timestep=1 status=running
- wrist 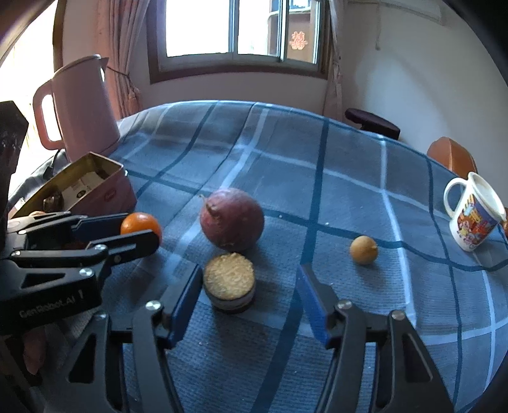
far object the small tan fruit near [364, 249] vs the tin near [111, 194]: The tin
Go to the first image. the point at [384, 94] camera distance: 1.469 m
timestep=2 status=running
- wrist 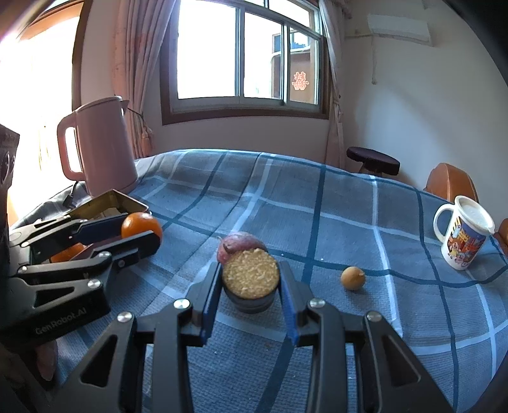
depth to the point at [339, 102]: 1.826 m
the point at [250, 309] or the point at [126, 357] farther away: The point at [250, 309]
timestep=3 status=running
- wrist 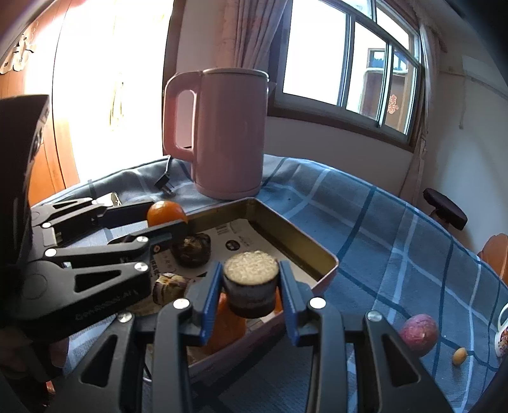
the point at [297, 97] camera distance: 1.020 m
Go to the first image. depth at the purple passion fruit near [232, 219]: 0.134 m
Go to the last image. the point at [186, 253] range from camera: 0.197 m
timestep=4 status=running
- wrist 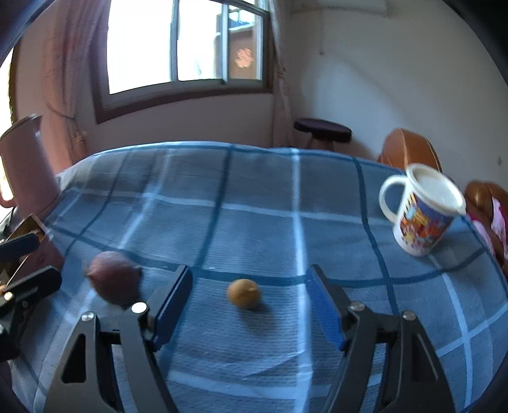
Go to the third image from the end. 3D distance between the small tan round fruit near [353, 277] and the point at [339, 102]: 2.395 m
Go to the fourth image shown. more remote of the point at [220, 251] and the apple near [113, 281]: The point at [220, 251]
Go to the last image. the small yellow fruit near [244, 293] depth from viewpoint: 0.145 m
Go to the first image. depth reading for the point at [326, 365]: 0.094 m
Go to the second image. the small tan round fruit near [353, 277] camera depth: 0.170 m
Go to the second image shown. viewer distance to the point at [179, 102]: 1.029 m
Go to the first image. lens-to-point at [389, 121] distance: 1.506 m
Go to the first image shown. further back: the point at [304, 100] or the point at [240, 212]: The point at [304, 100]
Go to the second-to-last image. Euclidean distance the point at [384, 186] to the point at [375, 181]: 0.217 m
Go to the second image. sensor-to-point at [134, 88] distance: 0.707 m
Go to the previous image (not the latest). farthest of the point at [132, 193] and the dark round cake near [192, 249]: The point at [132, 193]
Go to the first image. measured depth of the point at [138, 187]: 0.226 m
